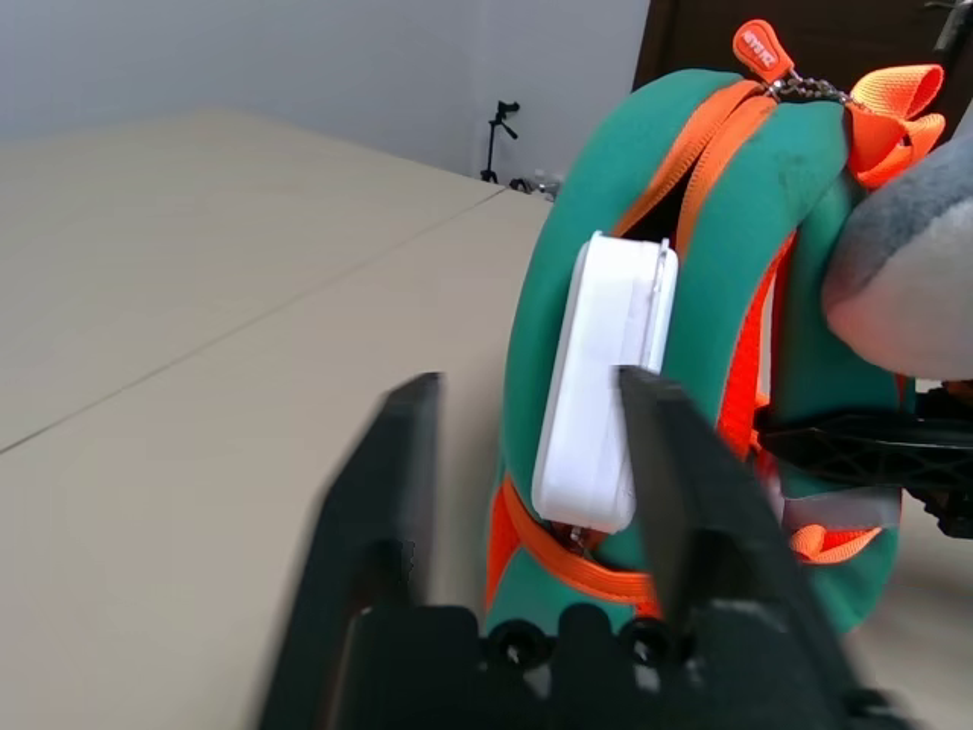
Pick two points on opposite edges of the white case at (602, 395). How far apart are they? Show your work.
True size: about 8.8 cm
Edges: (577, 525), (632, 241)
Apparent size = sqrt((632 - 577)^2 + (525 - 241)^2) = 289 px
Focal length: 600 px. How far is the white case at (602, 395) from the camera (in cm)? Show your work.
Distance from the camera = focal length * true size / apparent size = 600 * 8.8 / 289 = 18.3 cm
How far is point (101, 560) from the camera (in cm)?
29.9
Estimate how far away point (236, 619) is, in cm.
28.4
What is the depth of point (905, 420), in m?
0.214
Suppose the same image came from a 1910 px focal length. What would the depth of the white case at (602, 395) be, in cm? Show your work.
Distance from the camera = focal length * true size / apparent size = 1910 * 8.8 / 289 = 58.2 cm
